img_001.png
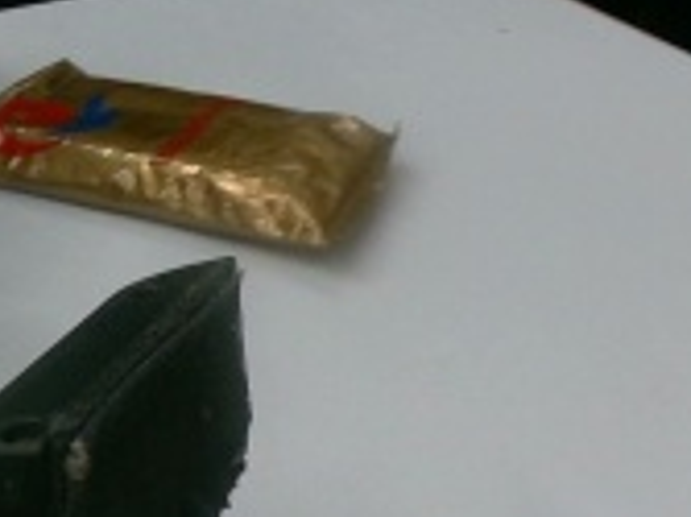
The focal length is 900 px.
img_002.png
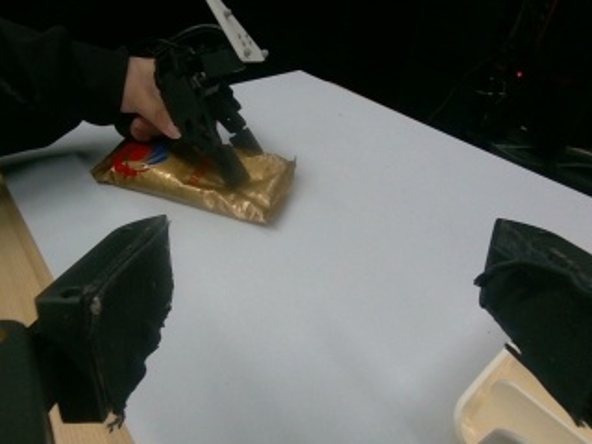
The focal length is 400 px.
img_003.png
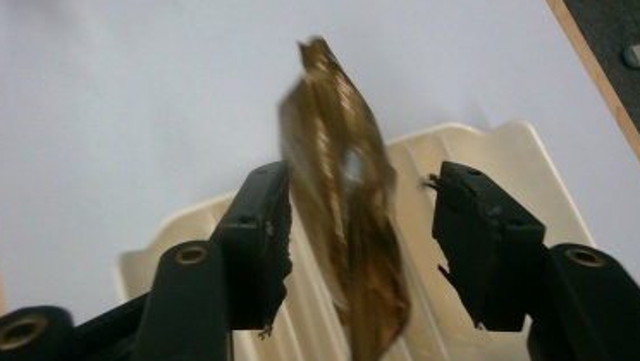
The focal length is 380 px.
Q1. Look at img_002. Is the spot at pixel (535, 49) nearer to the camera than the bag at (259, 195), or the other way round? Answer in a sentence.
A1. The bag at (259, 195) is the nearer one.

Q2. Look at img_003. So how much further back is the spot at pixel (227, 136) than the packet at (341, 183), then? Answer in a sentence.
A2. It's 20.3 centimetres deeper.

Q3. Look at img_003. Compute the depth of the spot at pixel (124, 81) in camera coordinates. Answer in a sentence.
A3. I'd say 28.9 centimetres.

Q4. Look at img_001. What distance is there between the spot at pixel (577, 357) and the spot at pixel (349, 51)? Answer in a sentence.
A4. It comes to 28.5 centimetres.

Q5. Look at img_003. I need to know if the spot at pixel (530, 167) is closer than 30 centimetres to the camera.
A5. Yep.

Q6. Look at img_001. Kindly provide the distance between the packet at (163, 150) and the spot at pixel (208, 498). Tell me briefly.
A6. Around 33.0 centimetres.

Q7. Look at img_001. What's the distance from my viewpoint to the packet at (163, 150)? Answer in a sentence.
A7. It's roughly 40.7 centimetres from the lens.

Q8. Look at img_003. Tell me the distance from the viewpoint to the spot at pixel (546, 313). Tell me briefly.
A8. Roughly 6.9 centimetres.

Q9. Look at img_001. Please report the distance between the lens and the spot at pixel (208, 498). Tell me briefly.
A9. About 9.1 centimetres from the camera.

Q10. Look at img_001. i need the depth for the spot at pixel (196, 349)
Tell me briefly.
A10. Roughly 8.7 centimetres from the viewpoint.

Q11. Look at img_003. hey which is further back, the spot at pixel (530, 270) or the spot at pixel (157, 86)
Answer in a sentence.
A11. The spot at pixel (157, 86) is further.

